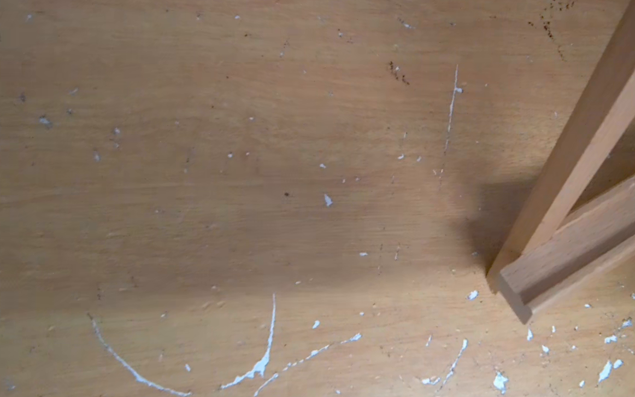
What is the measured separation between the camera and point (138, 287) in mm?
229

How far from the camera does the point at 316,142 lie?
0.242 m

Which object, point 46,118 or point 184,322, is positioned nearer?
point 184,322

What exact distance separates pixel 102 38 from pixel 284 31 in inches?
4.17

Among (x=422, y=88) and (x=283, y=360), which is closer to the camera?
(x=283, y=360)

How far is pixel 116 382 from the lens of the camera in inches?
8.59

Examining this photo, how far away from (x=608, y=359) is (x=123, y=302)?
29.7 centimetres

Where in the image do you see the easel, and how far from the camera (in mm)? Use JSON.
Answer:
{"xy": [616, 224], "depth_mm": 177}

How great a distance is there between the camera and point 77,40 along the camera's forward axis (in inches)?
10.38

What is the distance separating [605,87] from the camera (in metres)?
0.116

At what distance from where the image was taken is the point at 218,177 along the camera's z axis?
0.240 m

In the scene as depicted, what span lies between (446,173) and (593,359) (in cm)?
15.0

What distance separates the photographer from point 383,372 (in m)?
0.208

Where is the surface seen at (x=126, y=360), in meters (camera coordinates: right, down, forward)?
(-0.101, 0.084, 0.220)

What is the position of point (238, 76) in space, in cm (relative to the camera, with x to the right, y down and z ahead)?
(-4.5, -7.0, 25.4)

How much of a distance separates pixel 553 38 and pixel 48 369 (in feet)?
1.208

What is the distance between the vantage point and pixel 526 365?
0.202m

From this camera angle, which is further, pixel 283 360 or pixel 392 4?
pixel 392 4
